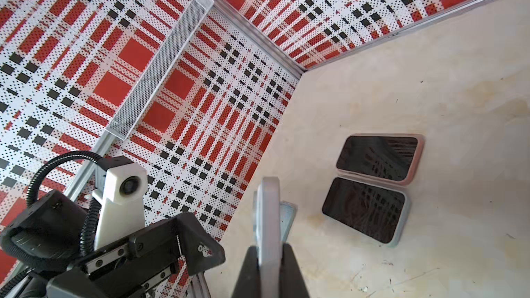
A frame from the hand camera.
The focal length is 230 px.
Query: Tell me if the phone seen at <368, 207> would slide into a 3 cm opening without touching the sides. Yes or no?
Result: no
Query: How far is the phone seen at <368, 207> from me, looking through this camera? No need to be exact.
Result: 36 cm
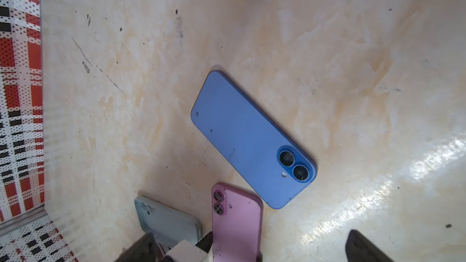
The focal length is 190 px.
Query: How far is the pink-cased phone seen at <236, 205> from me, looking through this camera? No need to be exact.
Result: 23 cm
